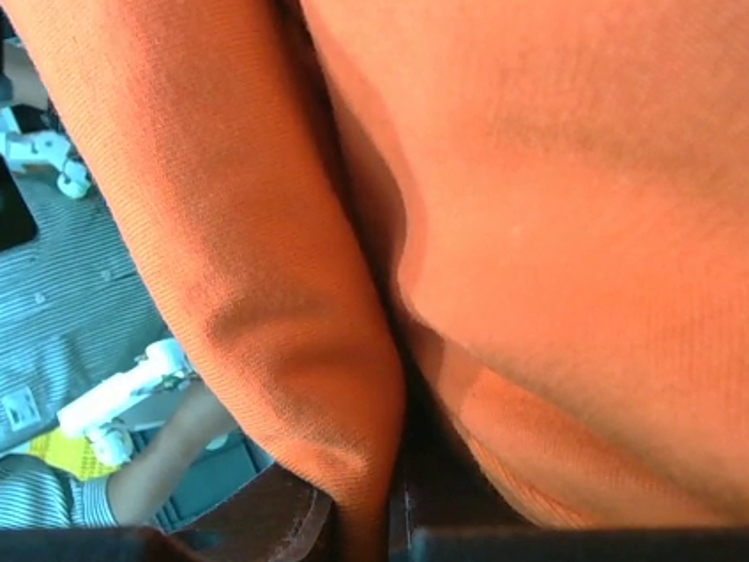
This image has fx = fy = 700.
Input: what sideways move puts the gripper in line with the fabric at (650, 181)?
Output: right 1.1 in
